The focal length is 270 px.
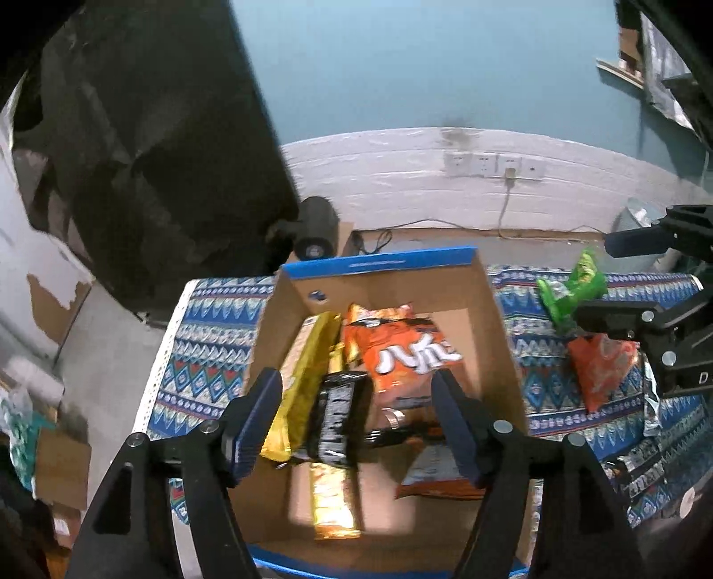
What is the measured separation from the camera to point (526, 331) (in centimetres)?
29.3

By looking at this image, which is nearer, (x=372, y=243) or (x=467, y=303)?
(x=467, y=303)

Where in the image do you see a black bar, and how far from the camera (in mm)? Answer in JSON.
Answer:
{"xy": [338, 409], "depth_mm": 245}

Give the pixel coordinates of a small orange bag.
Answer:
(597, 369)

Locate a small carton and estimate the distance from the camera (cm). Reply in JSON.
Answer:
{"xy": [345, 241], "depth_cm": 88.8}

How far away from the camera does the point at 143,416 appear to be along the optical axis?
321 millimetres

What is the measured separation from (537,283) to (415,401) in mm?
251

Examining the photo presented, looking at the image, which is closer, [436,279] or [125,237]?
[436,279]

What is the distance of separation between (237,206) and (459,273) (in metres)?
0.541

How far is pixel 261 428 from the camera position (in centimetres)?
8.5

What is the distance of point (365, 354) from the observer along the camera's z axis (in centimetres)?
24.9

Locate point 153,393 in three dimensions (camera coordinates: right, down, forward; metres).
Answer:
(-0.335, 0.155, 0.346)

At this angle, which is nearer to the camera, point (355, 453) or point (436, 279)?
point (355, 453)

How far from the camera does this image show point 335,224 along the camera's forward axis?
900 mm

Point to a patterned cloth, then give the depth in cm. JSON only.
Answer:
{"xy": [209, 356], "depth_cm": 38.6}

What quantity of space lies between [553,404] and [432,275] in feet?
0.707

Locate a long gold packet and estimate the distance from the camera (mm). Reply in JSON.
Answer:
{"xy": [307, 374], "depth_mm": 262}

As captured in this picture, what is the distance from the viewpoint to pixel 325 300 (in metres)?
0.357

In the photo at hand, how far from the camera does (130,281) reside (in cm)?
49.8

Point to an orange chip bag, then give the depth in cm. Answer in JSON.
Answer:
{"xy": [405, 352], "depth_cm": 23.8}

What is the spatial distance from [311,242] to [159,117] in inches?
21.32

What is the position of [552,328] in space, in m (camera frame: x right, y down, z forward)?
(0.267, 0.038, 0.297)

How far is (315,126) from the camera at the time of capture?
27.30 inches
